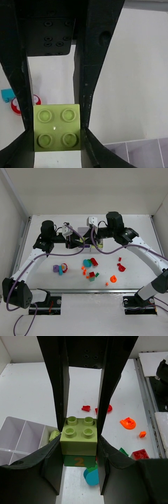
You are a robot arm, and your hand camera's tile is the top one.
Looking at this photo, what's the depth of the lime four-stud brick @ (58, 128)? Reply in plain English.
I'd estimate 14.3 centimeters.
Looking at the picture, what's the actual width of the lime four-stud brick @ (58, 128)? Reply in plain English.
Roughly 3.1 centimeters.
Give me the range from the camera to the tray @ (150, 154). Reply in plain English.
That's 38.4 centimeters.
